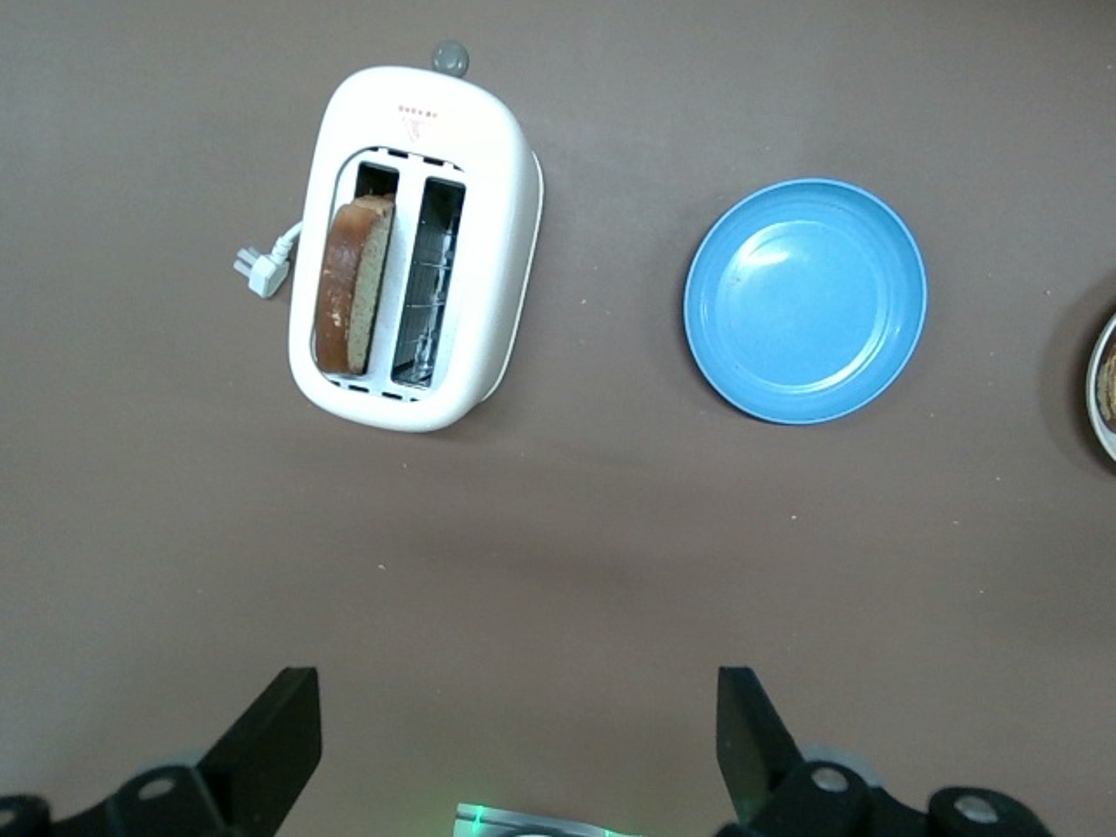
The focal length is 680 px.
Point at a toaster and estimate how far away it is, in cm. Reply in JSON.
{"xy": [421, 138], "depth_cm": 39.9}
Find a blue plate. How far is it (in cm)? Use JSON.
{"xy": [808, 278], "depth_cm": 55.9}
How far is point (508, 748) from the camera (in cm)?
65.7
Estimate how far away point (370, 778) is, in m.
0.667
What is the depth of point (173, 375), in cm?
59.4
